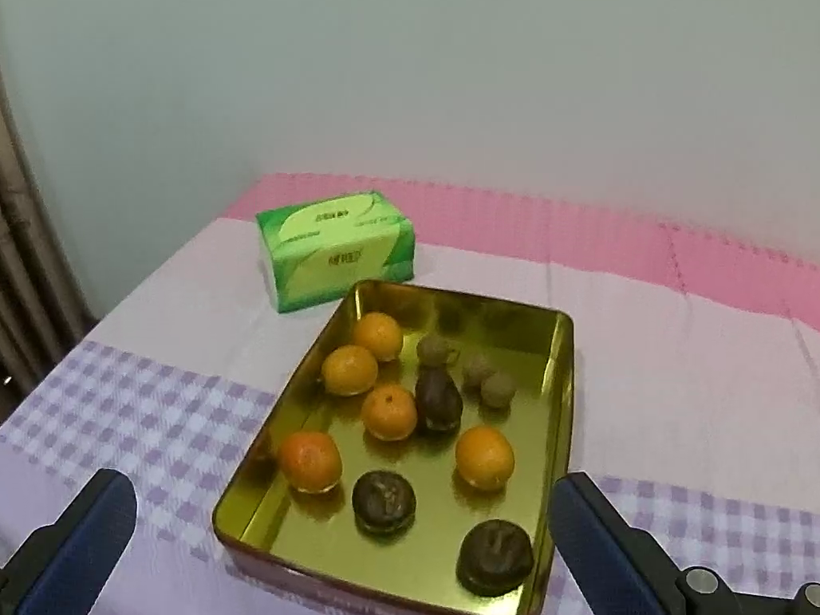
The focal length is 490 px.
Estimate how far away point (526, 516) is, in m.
0.274
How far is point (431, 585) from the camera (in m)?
0.250
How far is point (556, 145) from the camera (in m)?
0.525
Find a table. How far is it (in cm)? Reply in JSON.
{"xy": [737, 364], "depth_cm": 33.8}
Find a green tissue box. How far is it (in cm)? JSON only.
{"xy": [336, 246], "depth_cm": 42.3}
